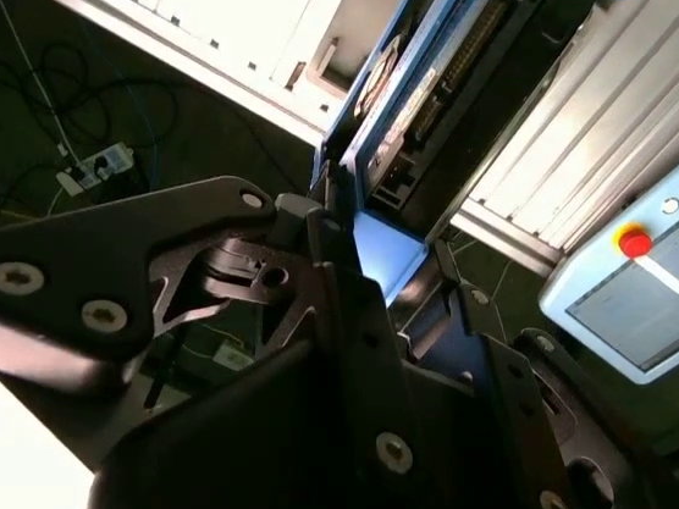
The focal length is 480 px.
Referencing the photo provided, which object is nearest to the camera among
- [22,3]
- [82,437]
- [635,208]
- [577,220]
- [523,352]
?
[82,437]

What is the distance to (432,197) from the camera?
0.432 ft

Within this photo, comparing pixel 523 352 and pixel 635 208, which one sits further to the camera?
pixel 635 208

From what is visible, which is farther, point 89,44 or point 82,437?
point 89,44

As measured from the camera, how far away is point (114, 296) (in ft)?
0.230

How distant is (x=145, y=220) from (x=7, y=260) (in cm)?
2.4

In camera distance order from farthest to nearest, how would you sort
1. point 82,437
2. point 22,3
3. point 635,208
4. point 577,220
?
point 22,3, point 577,220, point 635,208, point 82,437

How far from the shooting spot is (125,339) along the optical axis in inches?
2.56

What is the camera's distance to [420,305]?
0.132 metres

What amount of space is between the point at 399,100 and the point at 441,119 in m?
0.022

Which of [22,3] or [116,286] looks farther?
[22,3]

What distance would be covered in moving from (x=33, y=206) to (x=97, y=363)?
1.662 m

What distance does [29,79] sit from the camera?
1.282 m

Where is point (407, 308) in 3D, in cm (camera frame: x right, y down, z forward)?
(1.9, 1.5, 13.7)

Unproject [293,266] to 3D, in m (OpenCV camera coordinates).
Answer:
(-0.010, 0.003, 0.110)

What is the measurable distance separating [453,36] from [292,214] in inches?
2.44

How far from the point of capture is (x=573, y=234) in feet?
1.810

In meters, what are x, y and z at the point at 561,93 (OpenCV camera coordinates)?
(0.219, -0.159, 0.469)

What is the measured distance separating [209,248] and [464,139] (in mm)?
71

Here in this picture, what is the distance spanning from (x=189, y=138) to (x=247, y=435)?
1.397m

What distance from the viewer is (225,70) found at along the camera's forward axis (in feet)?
1.535

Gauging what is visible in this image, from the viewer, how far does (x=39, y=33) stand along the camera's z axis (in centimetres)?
122.4

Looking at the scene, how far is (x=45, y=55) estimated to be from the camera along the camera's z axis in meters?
1.250
